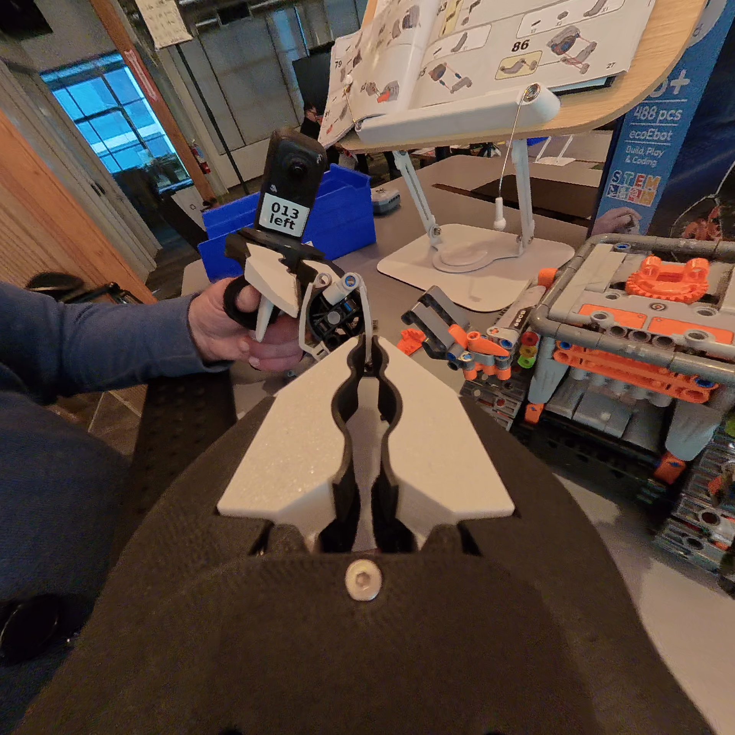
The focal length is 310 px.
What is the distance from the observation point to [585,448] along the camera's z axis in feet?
0.588

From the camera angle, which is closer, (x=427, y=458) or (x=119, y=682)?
(x=119, y=682)

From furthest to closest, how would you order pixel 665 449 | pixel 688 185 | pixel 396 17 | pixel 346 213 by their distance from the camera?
pixel 346 213, pixel 396 17, pixel 688 185, pixel 665 449

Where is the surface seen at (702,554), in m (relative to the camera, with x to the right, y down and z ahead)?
(0.151, 0.085, 0.140)

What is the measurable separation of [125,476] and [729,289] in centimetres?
42.8

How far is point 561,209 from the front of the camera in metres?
0.464

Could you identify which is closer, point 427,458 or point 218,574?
point 218,574

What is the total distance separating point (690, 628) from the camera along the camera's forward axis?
14.4 cm

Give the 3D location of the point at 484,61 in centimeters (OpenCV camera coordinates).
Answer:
(9.9, -26.1, 26.2)

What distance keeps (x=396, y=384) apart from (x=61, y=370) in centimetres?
40.7

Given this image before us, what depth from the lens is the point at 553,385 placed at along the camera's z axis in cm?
17.0

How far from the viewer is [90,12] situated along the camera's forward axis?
3.736 m

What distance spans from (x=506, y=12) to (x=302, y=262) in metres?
0.270

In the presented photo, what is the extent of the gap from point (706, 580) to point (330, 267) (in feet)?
0.964

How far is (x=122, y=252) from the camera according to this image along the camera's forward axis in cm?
369.7

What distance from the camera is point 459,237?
47.3 cm

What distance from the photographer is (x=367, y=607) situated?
0.152ft
